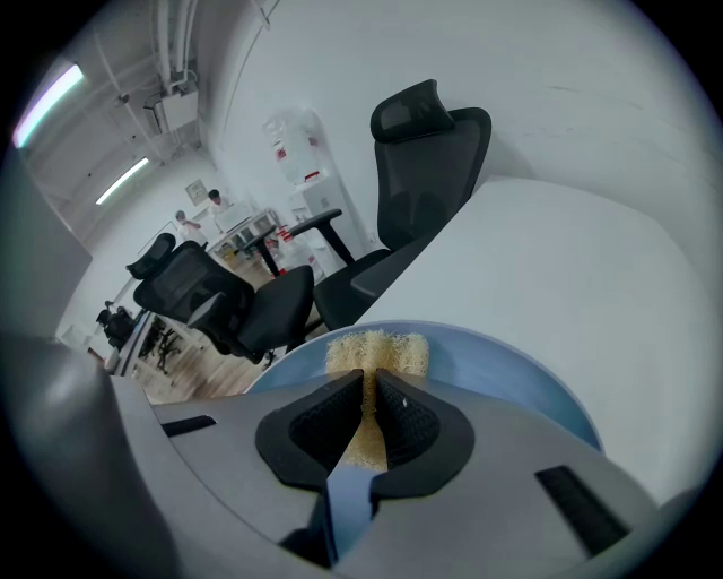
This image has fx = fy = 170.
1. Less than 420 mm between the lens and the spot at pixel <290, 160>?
No
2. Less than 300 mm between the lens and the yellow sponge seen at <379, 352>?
Yes
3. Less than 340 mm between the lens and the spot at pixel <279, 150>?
No
